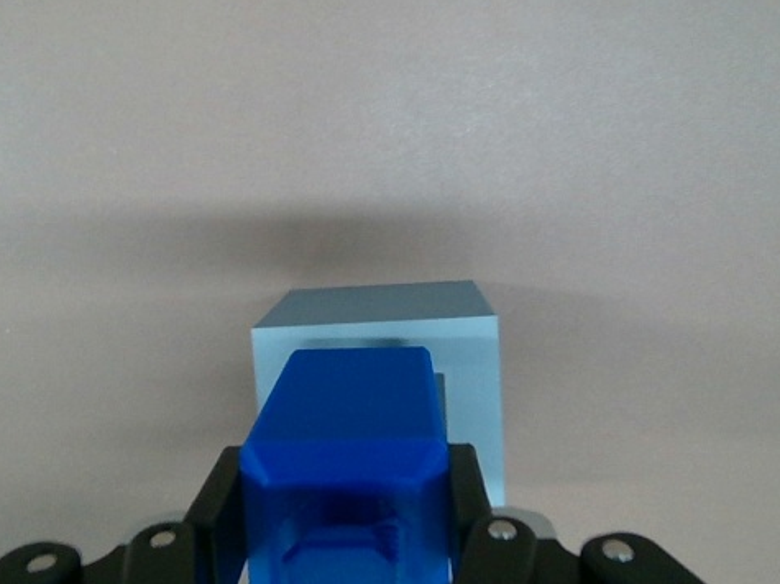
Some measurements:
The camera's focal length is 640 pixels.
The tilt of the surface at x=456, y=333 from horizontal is 2 deg.
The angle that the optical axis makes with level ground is 79 deg.
